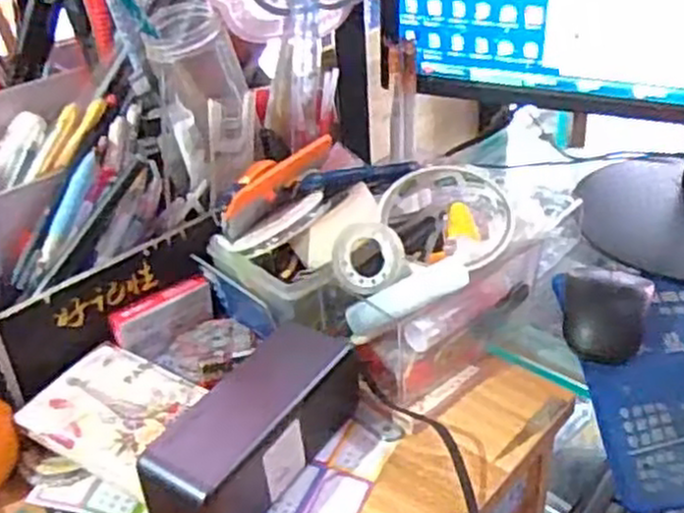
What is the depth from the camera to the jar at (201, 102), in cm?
50.8
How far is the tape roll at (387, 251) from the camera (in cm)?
47.5
